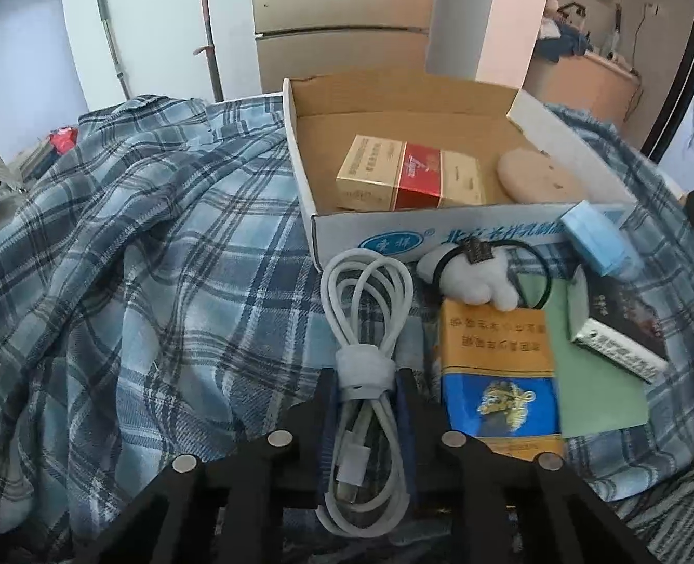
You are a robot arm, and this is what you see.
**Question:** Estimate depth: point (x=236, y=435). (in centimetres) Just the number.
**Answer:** 10.6

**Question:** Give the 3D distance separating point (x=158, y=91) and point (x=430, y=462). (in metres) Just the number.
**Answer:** 1.664

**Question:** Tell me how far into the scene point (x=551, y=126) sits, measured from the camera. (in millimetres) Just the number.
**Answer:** 229

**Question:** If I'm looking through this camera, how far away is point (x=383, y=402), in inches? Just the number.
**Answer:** 4.3

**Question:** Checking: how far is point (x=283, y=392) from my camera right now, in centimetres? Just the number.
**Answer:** 12.2

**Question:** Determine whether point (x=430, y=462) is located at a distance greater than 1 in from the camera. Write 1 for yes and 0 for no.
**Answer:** 1

